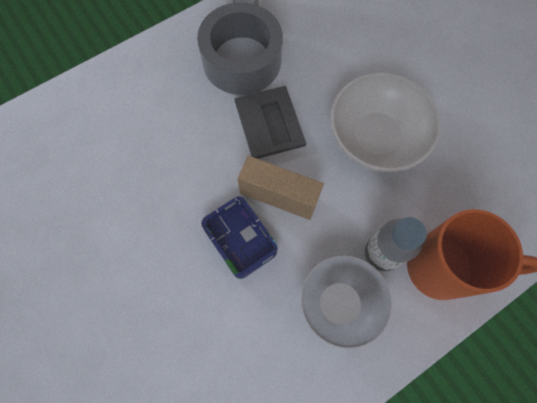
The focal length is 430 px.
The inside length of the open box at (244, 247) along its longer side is 0.073 metres.
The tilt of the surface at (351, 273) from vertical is 40°.
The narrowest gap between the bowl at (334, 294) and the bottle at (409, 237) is 0.011 metres.
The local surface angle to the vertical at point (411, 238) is 90°.
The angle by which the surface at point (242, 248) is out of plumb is 90°.
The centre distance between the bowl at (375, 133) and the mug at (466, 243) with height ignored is 0.182 metres.
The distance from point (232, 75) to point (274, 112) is 0.073 metres.
